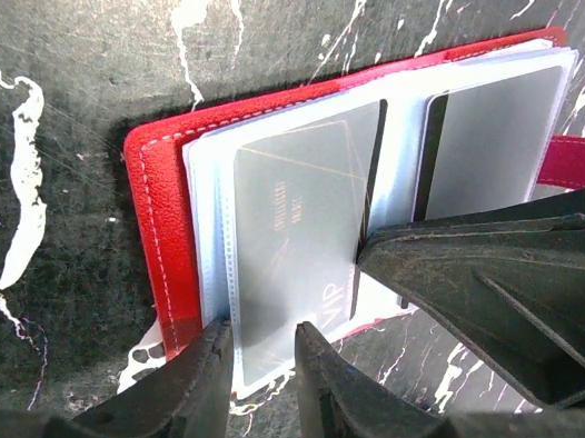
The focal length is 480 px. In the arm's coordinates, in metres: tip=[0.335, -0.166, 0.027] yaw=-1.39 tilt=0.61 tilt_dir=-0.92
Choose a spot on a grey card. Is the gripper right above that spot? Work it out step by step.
Grey card: at (306, 169)
Going straight down, the gripper lands at: (257, 324)
Offset right in the picture ~ 0.016 m
Offset up in the picture ~ 0.048 m
Picture right, in the arm's axes = (cos(yaw), sin(yaw)) = (cos(-1.39), sin(-1.39)) = (0.180, -0.984)
Picture up, in the arm's axes = (-sin(yaw), cos(yaw)) = (0.984, 0.180)
Move = offset right * picture right + offset up * picture up = 0.016 * (0.180, -0.984) + 0.048 * (0.984, 0.180) = (0.050, -0.007) m
Target = tip + move = (0.335, -0.166) + (0.050, -0.007) = (0.385, -0.173) m
Distance to move = sqrt(0.050**2 + (-0.007)**2) = 0.050 m
Lined up (within 0.02 m)? 0.050 >= 0.02, so no
